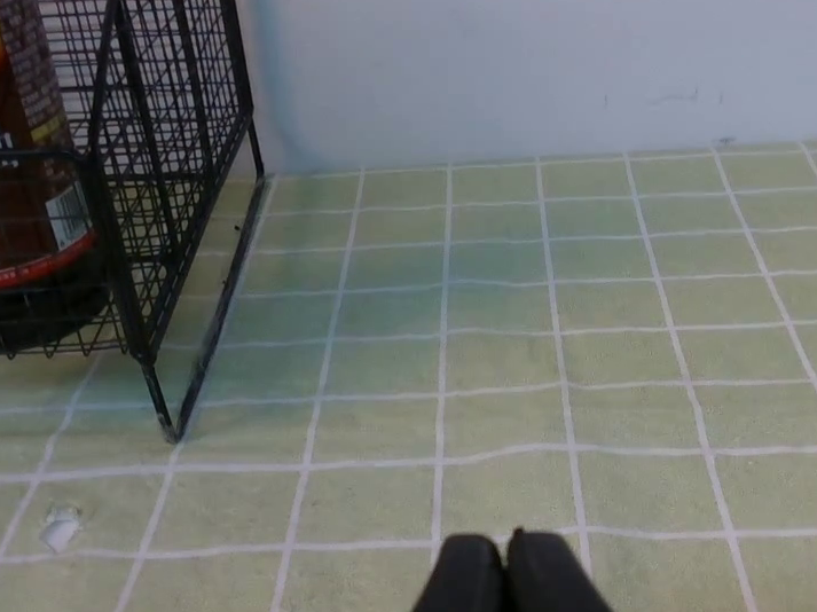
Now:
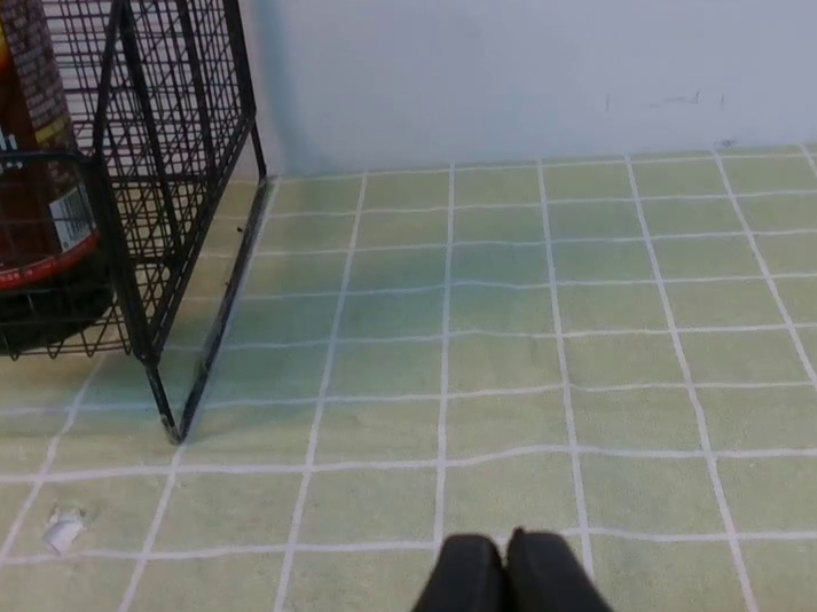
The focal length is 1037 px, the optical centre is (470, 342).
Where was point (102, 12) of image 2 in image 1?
[98, 10]
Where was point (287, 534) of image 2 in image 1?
[284, 533]
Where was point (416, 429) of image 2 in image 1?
[414, 427]
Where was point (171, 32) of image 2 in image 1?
[167, 30]
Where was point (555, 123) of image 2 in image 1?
[552, 120]
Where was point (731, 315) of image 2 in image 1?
[729, 313]
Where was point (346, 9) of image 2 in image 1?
[343, 7]
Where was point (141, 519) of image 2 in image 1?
[138, 518]
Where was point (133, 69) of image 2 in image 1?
[129, 67]
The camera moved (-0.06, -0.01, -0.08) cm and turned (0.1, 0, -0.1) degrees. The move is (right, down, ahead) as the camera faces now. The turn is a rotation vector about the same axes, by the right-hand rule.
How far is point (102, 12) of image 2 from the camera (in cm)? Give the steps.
Same point in image 1: (98, 10)
Lens distortion: small
Without the rotation = (98, 10) rotated by (-0.1, 0, 0.1) degrees = (99, 11)
Disparity in x = 99 − 102 = -3 px, too small to triangulate
Depth by eye ≈ 53.3 cm
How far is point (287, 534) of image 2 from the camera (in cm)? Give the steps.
Same point in image 1: (284, 533)
Lens distortion: small
Without the rotation = (284, 533) rotated by (-0.1, 0, 0.1) degrees = (284, 535)
Disparity in x = 284 − 287 = -3 px, too small to triangulate
Depth by eye ≈ 35.4 cm
